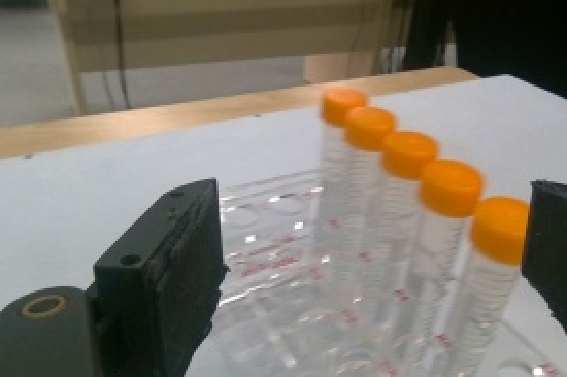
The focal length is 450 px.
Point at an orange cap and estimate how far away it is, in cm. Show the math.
Pixel: (450, 188)
Edge pixels: (420, 178), (477, 197)
Size in pixels = √((477 - 420)² + (197 - 178)²) = 60 px
Actual size ≈ 1.9 cm
Distance = focal length × actual size / size in pixels = 450 × 1.9 / 60 = 14.2 cm
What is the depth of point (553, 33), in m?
1.224
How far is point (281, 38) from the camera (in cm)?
167.7
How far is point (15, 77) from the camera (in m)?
2.208
